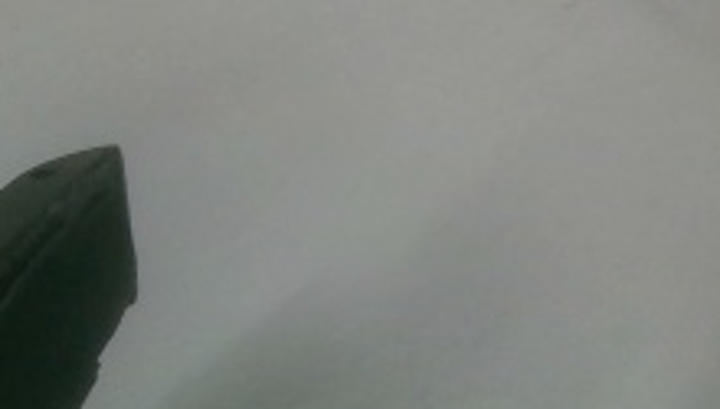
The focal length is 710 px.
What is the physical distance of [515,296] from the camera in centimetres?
15.5

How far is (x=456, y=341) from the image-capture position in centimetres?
14.8

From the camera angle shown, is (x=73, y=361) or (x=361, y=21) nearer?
(x=73, y=361)

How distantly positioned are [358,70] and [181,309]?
7.8 cm

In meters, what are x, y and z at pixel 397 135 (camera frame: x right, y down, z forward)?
(0.009, -0.017, 0.176)

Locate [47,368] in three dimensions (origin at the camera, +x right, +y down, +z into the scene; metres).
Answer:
(-0.031, 0.016, 0.073)

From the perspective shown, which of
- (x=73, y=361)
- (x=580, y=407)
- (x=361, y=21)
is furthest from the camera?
(x=361, y=21)

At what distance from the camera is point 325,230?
0.159m

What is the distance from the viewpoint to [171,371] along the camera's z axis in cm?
13.8

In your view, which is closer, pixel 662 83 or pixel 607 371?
pixel 607 371

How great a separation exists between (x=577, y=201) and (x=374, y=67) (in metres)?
0.063

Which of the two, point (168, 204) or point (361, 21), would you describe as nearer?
point (168, 204)

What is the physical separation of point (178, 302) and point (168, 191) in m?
0.027

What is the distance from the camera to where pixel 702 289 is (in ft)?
0.532

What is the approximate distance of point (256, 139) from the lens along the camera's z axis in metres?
0.170

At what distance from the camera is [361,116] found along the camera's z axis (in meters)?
0.178

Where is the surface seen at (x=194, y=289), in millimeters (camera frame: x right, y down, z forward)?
(-34, 17, 148)

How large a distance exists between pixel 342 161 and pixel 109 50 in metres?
0.067

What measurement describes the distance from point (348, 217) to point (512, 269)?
0.038m

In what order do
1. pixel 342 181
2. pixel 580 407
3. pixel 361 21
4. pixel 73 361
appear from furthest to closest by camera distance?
pixel 361 21 > pixel 342 181 > pixel 580 407 > pixel 73 361

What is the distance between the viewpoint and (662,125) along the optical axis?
0.619ft

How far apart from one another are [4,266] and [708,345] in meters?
0.141

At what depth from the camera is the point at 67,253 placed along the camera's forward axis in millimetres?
76
